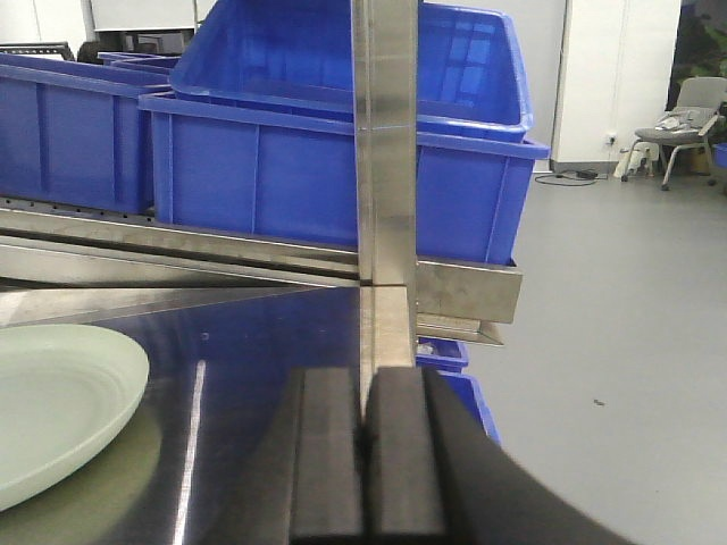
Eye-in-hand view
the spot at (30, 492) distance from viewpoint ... 31.6 cm
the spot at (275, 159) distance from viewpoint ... 66.0 cm
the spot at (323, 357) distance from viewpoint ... 48.4 cm
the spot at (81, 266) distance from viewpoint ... 64.0 cm
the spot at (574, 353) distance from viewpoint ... 189.6 cm
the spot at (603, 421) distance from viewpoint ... 156.0 cm
